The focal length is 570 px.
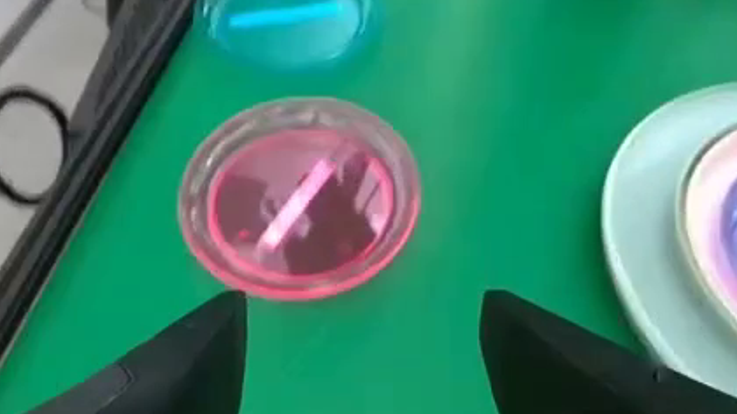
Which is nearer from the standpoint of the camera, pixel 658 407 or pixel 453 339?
pixel 658 407

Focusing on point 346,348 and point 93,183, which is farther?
point 93,183

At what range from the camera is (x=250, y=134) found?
15.81 inches

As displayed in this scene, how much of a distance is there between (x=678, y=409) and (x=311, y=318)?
11.16 inches

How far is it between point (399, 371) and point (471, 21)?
0.310 metres

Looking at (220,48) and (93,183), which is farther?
(220,48)

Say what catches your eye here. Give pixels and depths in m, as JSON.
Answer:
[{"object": "pink plate", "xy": [300, 218], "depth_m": 0.372}]

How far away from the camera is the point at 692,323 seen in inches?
12.55

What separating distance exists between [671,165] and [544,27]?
171 millimetres

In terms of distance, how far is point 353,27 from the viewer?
0.485 m

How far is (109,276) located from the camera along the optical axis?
0.349m

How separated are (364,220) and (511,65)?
189 mm

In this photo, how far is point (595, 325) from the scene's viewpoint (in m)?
0.339

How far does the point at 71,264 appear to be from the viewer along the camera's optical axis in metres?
0.353

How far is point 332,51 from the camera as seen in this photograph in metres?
0.467

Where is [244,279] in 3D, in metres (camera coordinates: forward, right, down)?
(0.341, -0.076, 0.045)

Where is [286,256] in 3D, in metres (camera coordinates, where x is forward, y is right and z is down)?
(0.354, -0.052, 0.032)

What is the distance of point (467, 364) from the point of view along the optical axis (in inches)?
12.66
